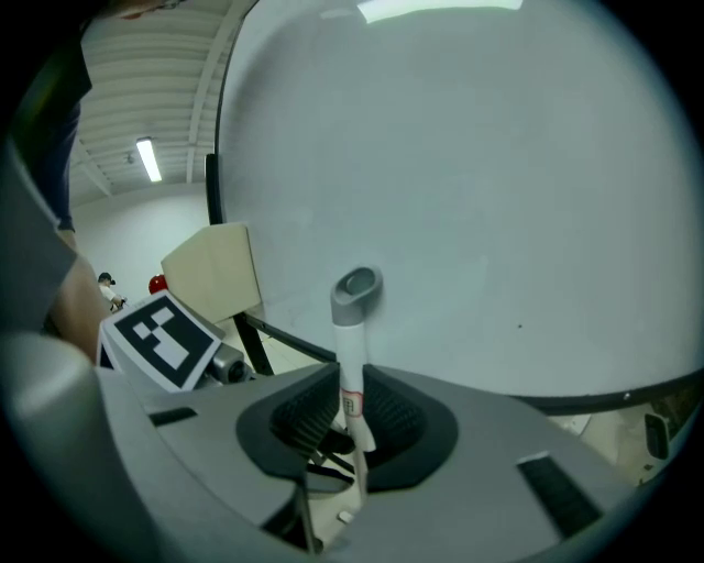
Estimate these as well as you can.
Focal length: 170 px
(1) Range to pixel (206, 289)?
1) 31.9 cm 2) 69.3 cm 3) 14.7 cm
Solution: 3
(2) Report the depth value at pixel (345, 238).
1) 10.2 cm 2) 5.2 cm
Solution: 1
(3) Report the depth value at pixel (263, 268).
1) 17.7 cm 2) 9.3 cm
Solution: 1
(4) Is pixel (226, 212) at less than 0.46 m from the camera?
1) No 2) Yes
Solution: 2
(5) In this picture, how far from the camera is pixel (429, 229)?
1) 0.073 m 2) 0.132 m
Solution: 1
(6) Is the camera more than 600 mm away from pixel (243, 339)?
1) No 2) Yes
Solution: 1
